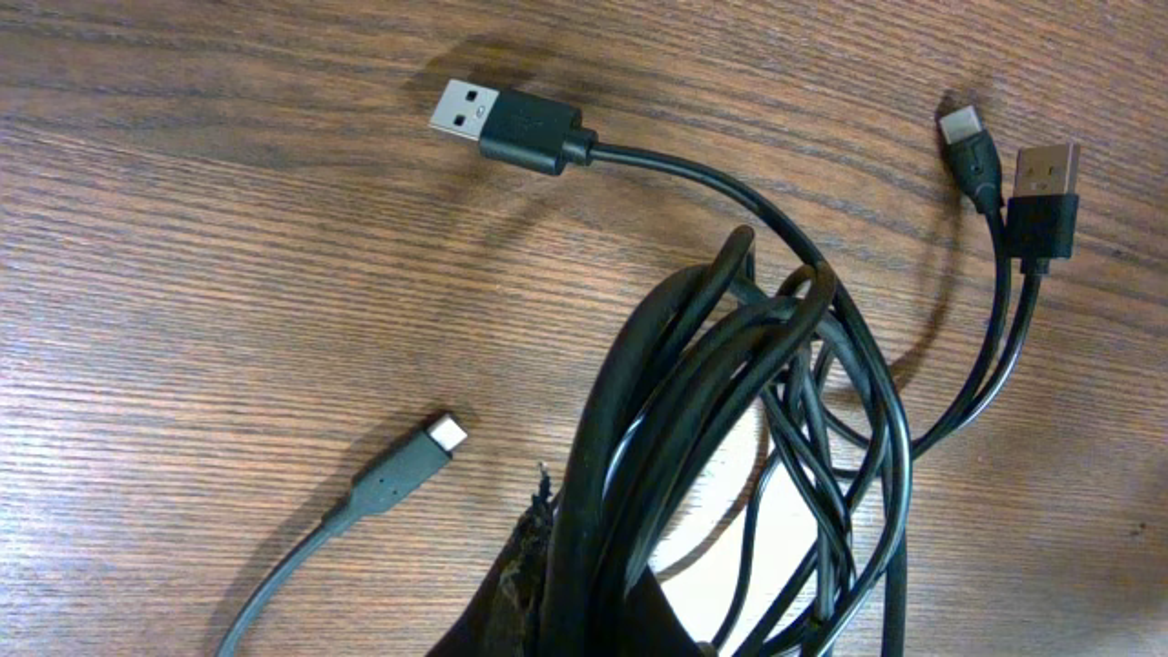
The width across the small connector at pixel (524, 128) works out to 1.5 centimeters.
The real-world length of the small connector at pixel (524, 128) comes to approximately 3.4 centimeters.
